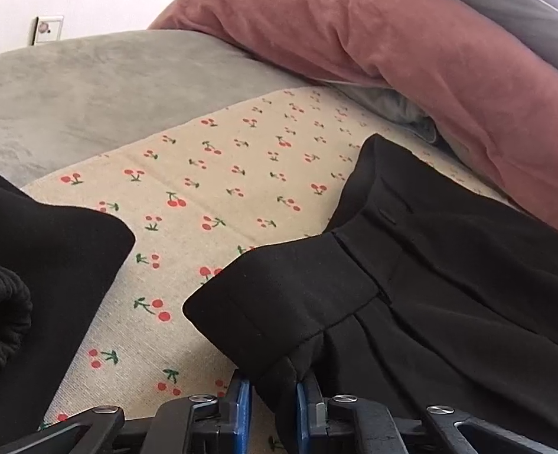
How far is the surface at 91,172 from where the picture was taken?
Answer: about 26.8 centimeters
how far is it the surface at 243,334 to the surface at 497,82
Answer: about 45.7 centimeters
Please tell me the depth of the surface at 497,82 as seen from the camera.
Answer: about 45.4 centimeters
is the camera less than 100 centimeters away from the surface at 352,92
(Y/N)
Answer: Y
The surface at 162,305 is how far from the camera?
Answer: about 20.7 centimeters
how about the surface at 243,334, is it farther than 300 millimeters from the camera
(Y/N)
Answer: N
